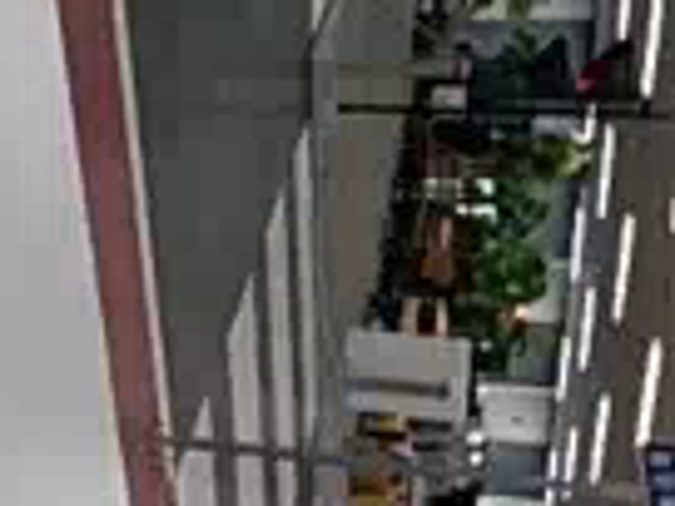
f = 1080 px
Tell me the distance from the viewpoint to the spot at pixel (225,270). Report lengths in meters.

Approximately 4.711 meters.

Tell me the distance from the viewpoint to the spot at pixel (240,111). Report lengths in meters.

Approximately 4.891 meters.

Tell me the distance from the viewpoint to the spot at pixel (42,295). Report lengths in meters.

Approximately 0.482 meters.

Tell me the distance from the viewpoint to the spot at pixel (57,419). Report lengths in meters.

Approximately 0.508 meters.

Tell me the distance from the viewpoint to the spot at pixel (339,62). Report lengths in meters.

Approximately 7.650 meters.

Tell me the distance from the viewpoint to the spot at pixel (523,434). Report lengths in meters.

Approximately 15.466 meters.

